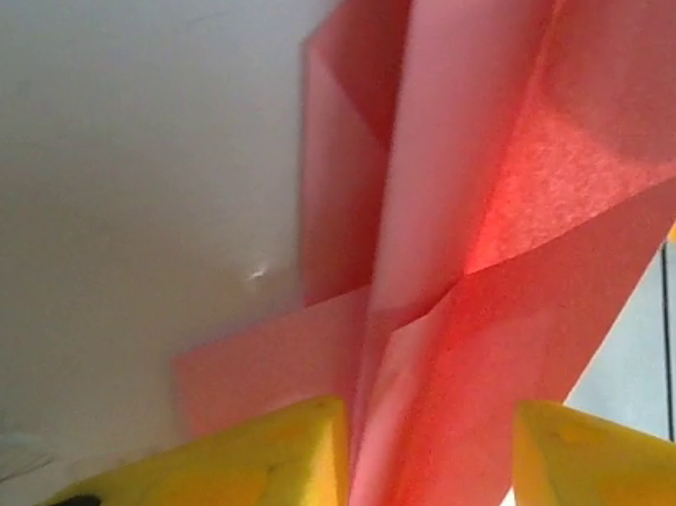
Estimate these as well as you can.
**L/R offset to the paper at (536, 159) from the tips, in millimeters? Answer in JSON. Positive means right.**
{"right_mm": 22}

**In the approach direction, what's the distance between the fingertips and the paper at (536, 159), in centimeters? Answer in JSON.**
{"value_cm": 5.0}

